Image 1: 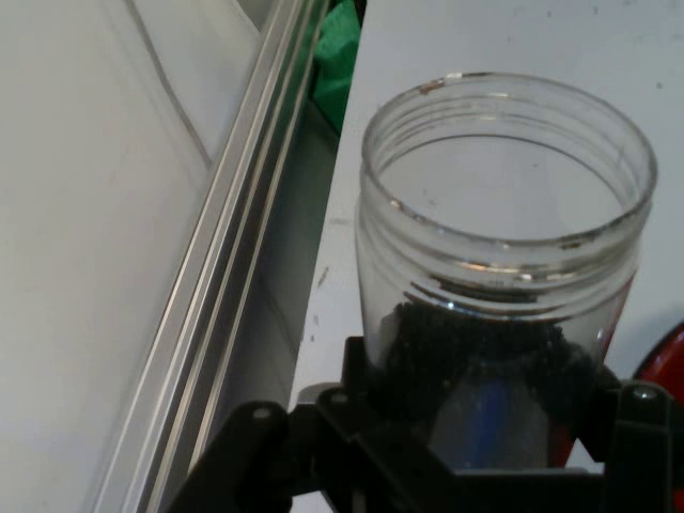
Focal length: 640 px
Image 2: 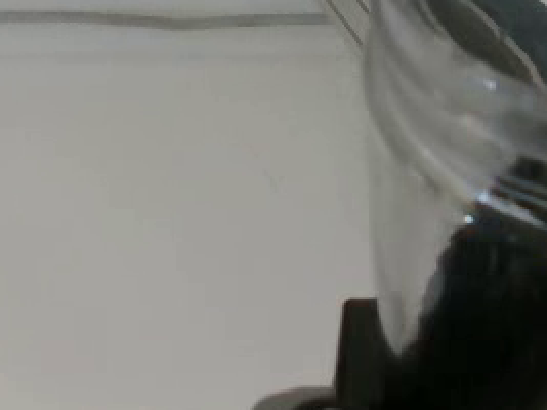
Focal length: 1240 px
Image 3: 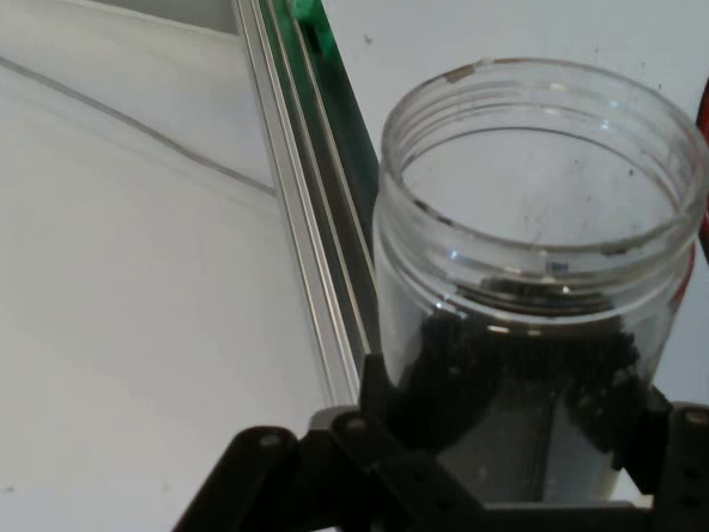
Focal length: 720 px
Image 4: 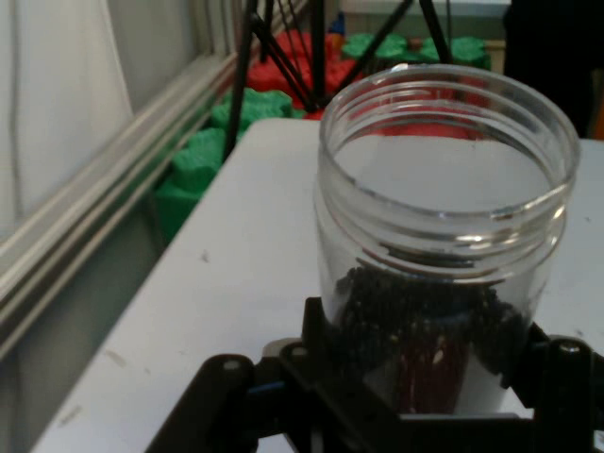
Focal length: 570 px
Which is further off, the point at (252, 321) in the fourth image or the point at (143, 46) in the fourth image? point at (143, 46) in the fourth image
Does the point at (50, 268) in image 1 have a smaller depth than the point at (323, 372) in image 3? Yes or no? yes
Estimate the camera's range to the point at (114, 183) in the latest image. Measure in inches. 27.3
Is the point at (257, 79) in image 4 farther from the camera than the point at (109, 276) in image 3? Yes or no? yes
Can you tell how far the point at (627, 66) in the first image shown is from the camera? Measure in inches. 18.1
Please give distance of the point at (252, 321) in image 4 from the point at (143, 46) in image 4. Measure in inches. 22.5
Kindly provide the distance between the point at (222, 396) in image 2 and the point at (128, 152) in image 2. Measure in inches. 7.0
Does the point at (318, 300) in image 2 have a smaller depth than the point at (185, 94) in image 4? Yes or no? yes
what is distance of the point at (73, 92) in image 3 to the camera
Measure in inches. 30.4
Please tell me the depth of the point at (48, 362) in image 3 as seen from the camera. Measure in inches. 23.0
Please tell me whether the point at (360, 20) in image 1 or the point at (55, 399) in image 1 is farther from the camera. point at (360, 20) in image 1
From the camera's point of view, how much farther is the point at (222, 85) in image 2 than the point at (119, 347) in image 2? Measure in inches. 4.5
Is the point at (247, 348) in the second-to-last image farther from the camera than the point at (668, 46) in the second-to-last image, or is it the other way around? point at (247, 348) in the second-to-last image
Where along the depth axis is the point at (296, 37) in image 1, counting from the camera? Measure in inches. 34.3
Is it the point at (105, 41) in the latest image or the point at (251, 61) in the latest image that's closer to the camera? point at (105, 41) in the latest image
